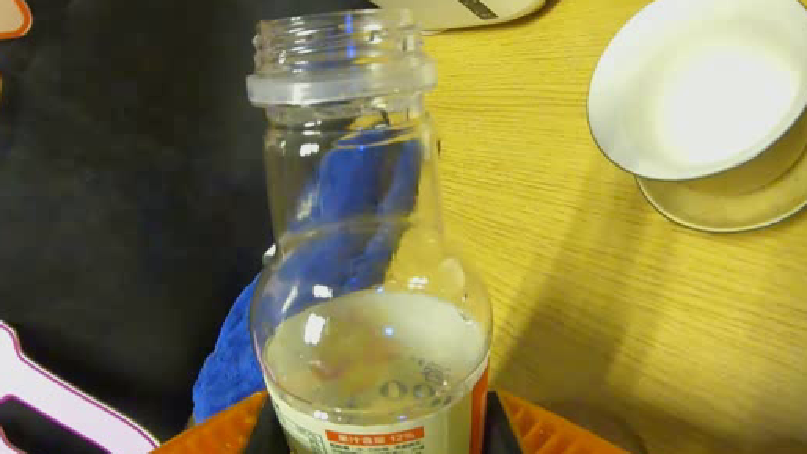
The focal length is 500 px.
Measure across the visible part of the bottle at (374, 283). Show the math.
Physical size ≈ 4.7 cm
Endpoints: (257, 285), (480, 283)
Apparent size = sqrt((480 - 257)^2 + (285 - 283)^2) = 223 px
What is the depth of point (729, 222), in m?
0.15
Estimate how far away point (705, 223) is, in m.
0.16
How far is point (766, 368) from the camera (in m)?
0.12
